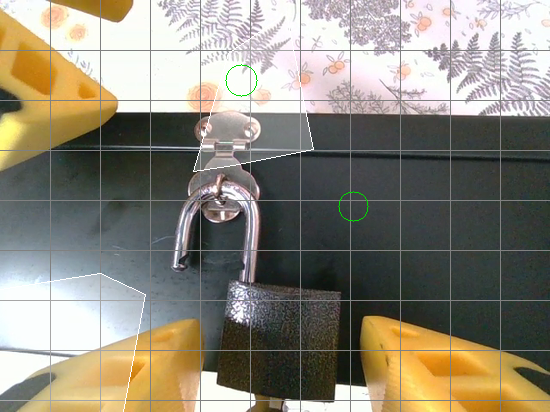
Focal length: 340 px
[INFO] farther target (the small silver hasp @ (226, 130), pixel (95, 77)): Pixel (95, 77)
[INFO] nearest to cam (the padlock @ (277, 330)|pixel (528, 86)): The padlock @ (277, 330)
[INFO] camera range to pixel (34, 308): 4.3 inches
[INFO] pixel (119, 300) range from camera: 4.1 inches
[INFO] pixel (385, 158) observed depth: 4.3 inches
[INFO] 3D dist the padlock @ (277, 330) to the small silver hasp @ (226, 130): 2.6 inches
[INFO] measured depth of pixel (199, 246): 4.2 inches
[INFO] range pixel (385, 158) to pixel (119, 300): 3.8 inches
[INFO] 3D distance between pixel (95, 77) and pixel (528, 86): 16.5 inches
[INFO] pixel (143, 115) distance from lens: 4.7 inches
